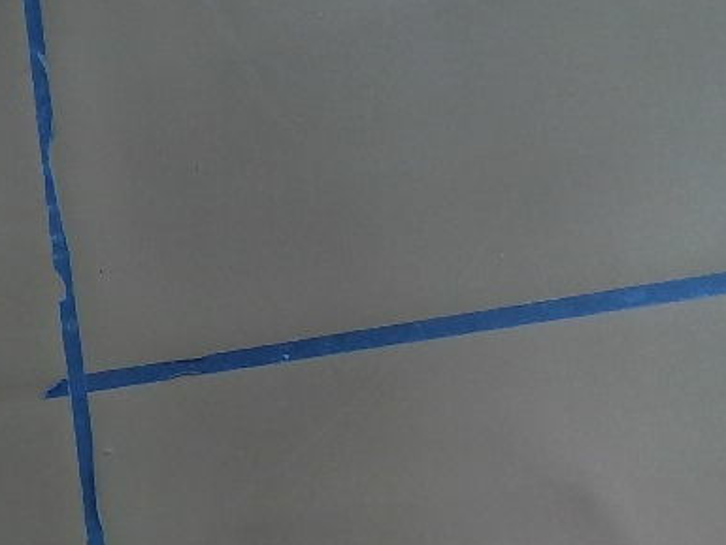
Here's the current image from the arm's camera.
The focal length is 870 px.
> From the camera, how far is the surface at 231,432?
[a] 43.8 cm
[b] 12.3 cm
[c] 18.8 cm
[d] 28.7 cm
a
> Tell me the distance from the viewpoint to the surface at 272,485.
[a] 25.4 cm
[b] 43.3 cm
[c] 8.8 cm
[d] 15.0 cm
b
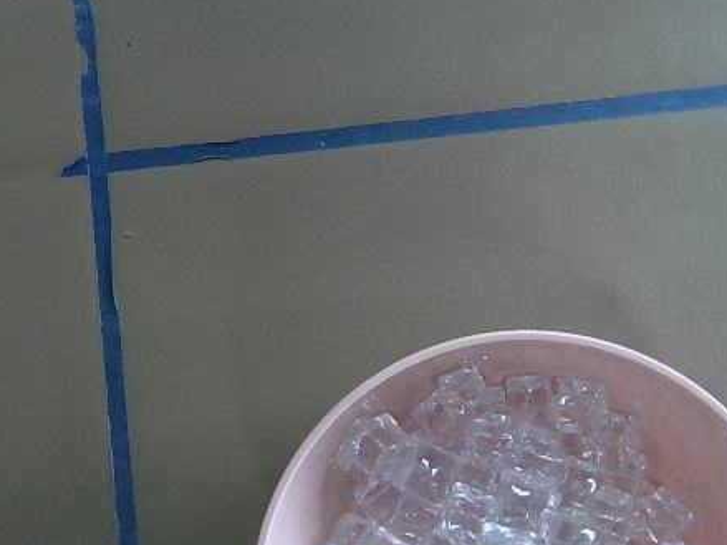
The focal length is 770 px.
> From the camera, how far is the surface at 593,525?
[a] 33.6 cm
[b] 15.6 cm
a
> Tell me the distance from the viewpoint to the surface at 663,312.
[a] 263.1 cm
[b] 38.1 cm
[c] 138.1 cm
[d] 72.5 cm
b
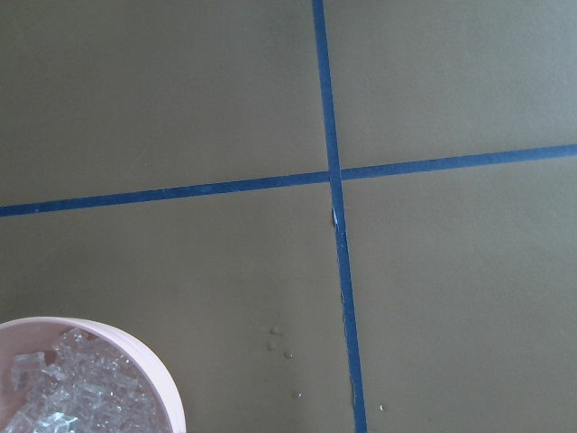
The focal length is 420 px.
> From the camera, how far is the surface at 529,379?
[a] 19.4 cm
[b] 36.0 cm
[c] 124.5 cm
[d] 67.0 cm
b
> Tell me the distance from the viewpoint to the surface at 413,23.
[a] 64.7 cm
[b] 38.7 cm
b
